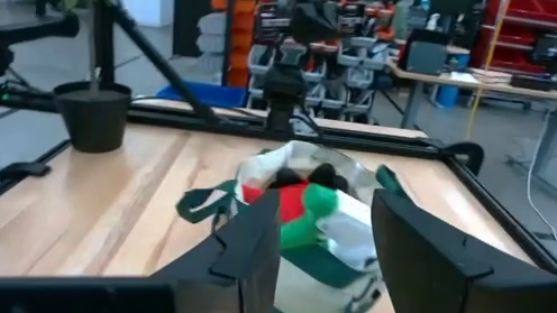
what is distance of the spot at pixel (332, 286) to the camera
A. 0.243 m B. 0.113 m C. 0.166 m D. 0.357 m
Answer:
A
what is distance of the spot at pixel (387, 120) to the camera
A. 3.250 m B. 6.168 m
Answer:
A
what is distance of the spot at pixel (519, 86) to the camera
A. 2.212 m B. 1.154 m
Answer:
A
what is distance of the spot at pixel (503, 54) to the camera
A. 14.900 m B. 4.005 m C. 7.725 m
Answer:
B
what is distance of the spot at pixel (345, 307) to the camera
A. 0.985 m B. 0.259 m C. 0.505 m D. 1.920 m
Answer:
B
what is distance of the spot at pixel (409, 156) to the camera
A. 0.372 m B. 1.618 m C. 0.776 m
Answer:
C
